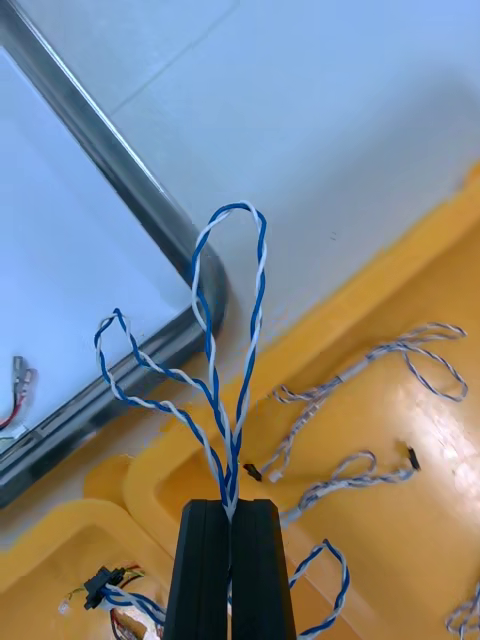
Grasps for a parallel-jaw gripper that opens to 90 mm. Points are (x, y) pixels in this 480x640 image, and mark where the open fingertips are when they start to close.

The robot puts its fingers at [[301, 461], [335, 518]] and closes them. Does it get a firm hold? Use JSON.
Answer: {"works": true}

